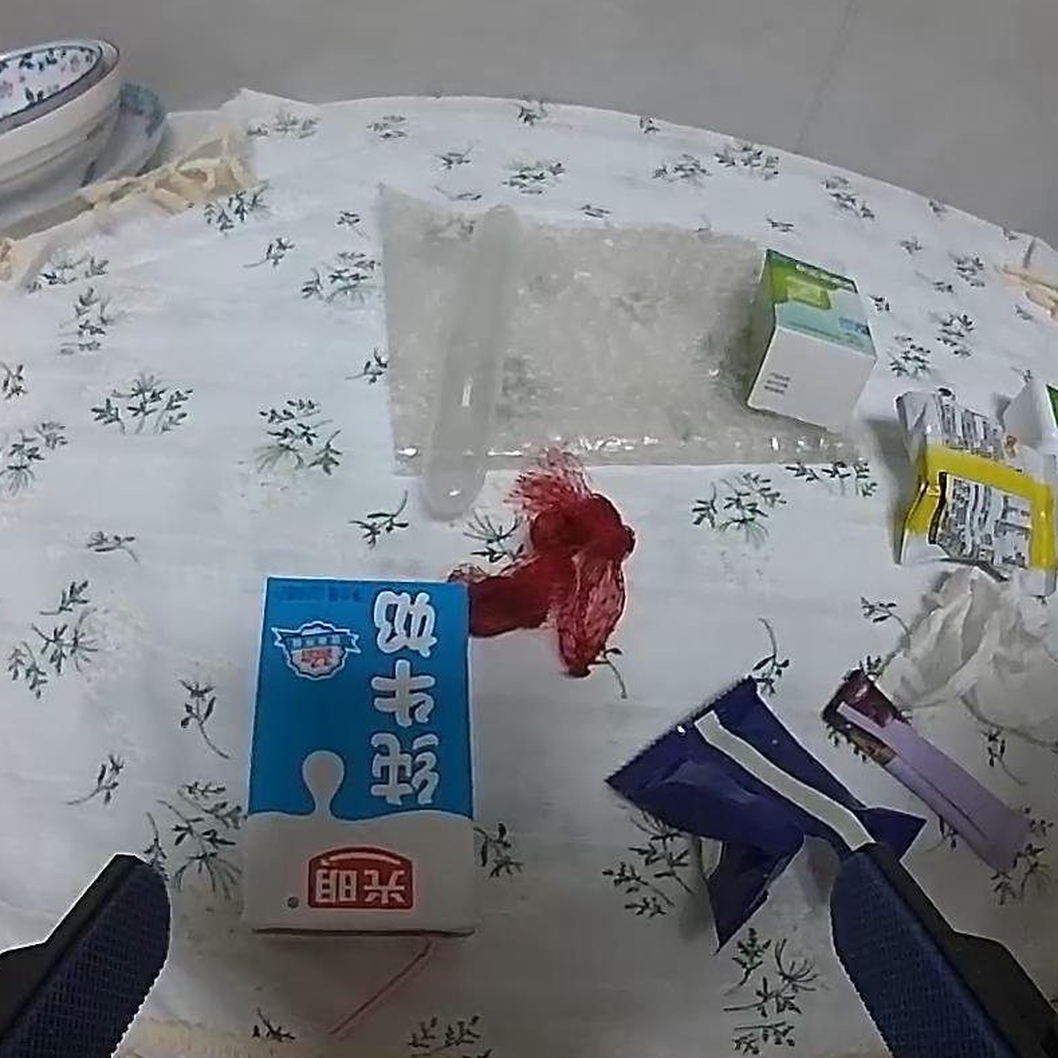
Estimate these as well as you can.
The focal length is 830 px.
Query: I need the width of the blue milk carton. Use cm. Roughly is fine. Reply in plain English.
Result: 6 centimetres, roughly.
